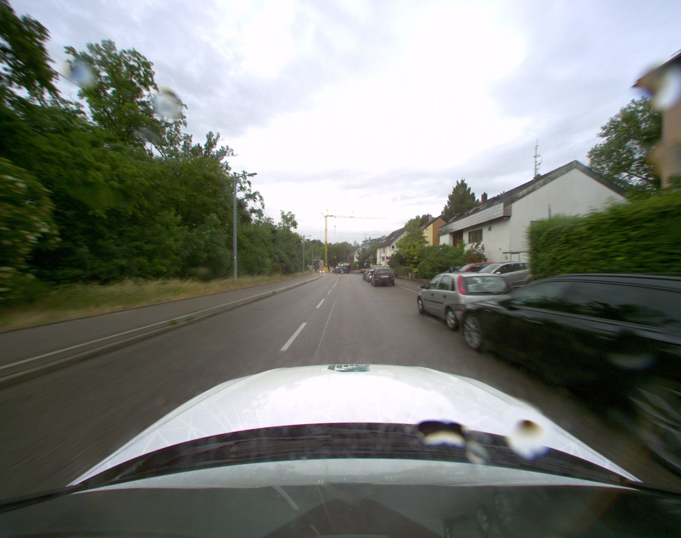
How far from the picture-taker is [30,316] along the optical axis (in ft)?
24.1

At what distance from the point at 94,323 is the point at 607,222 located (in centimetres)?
1438

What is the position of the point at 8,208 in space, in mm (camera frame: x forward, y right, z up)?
(6686, -8831, 1532)

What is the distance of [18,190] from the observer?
680 centimetres

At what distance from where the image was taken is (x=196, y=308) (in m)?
9.73

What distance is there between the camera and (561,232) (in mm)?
8480

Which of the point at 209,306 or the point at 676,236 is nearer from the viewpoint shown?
the point at 676,236

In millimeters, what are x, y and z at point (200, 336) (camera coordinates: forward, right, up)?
(6112, -3468, -1639)

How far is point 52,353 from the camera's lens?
455 centimetres

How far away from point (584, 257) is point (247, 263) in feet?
89.5

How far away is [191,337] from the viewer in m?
6.09

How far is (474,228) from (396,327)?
22653 millimetres

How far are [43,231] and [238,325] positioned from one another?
6.00 meters

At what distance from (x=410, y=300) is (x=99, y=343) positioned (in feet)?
35.1

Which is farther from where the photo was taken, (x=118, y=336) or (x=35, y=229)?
(x=35, y=229)

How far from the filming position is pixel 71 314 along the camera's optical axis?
763cm

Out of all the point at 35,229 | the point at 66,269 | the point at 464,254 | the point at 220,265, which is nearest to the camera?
the point at 35,229

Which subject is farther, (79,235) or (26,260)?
(79,235)

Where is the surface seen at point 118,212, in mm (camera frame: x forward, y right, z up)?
(13548, -12078, 2911)

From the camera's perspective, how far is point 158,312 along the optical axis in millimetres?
8911

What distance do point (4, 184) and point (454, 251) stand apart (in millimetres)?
25214

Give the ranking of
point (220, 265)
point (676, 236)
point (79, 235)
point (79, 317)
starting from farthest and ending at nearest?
point (220, 265) > point (79, 235) > point (79, 317) > point (676, 236)

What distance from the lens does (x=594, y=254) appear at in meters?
7.33
